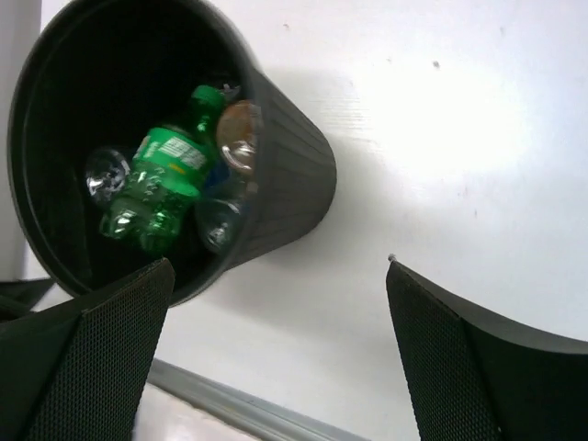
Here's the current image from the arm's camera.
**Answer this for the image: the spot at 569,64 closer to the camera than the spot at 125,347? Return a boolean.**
false

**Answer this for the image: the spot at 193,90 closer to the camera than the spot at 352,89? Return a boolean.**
true

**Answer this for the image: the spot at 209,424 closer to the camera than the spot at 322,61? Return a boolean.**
false

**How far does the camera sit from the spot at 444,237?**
424 mm

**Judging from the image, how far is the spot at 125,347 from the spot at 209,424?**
534 mm

